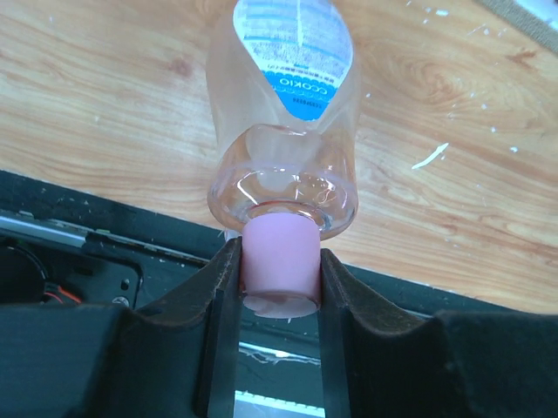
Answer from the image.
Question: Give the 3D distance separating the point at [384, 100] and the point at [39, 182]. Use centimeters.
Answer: 28.5 centimeters.

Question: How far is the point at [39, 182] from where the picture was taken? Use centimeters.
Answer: 27.5 centimeters.

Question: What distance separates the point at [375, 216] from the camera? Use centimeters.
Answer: 29.2 centimeters.

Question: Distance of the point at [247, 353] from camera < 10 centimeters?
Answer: No.

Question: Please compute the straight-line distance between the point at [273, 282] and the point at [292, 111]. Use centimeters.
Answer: 7.6 centimeters.

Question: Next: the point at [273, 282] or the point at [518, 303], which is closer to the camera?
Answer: The point at [273, 282].

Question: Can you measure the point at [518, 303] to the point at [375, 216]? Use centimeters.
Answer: 17.3 centimeters.

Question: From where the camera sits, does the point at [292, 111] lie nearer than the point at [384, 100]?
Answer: Yes.

